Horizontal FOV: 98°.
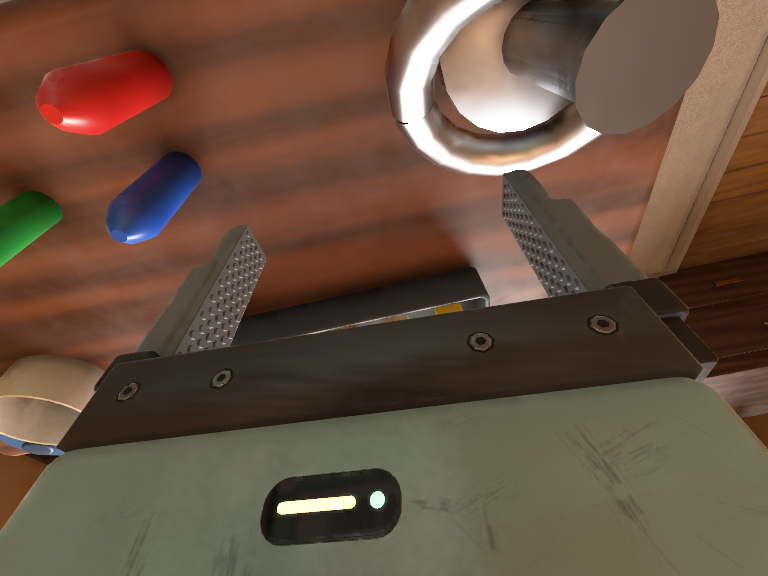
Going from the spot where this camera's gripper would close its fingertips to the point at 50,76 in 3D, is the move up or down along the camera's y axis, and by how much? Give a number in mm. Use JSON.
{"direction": "up", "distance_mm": 62}

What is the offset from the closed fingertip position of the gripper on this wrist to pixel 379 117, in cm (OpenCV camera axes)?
(0.1, -9.3, 9.3)

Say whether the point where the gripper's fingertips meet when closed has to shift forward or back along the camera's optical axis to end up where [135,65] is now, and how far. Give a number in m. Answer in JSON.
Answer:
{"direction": "forward", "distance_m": 0.037}

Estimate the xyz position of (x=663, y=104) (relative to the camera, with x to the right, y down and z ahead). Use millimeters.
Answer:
(77, -51, 92)

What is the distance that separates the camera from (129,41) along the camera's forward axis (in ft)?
0.666

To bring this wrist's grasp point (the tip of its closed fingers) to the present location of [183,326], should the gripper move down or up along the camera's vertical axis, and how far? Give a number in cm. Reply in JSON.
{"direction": "down", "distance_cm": 4.3}

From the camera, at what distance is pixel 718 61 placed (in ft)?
3.026

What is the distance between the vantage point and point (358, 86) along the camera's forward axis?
9.00 inches

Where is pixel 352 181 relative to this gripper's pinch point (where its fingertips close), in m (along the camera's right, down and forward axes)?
(-0.021, -0.056, 0.123)

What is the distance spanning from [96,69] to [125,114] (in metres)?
0.020

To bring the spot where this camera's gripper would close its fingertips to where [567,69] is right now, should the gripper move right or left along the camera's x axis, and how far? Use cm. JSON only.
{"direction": "right", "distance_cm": 5.6}

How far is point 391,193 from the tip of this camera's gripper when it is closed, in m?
0.142

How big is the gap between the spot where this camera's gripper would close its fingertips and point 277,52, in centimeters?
14.9

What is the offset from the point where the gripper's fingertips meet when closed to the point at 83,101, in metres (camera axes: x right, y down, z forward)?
(-0.130, -0.053, 0.000)

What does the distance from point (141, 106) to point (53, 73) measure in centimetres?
4.2

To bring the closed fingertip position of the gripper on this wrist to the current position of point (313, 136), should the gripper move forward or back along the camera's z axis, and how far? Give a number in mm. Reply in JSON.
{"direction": "forward", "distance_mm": 98}

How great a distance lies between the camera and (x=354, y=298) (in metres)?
0.340

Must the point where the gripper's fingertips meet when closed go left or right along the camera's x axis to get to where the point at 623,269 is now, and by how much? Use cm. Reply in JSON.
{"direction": "right", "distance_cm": 6.4}

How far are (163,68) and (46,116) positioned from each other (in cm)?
9.1

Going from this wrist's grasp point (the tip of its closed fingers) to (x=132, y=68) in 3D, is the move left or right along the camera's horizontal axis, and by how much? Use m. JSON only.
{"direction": "left", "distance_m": 0.133}
